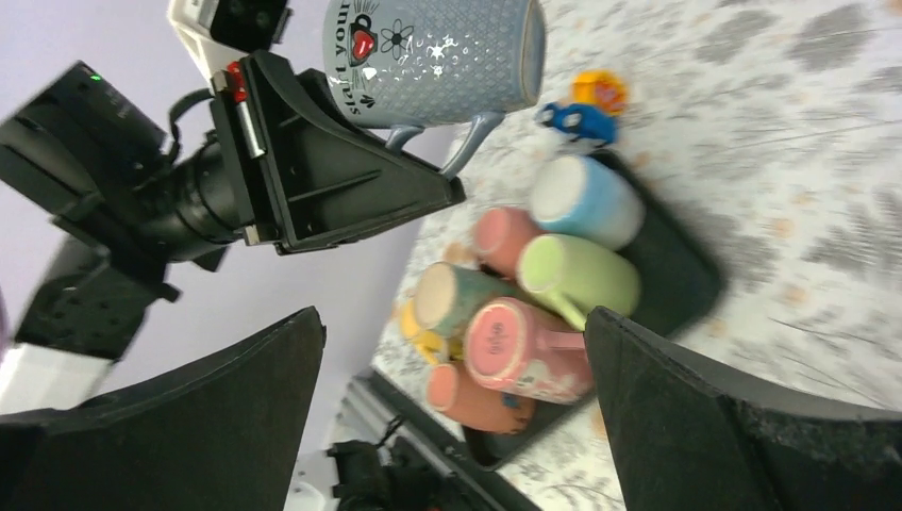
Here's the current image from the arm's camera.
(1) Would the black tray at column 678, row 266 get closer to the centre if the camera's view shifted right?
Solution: yes
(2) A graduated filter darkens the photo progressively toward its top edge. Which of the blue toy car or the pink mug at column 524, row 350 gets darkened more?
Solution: the blue toy car
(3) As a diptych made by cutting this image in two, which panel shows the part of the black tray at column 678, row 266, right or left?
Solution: right
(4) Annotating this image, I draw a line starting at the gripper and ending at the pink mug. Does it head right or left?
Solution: right
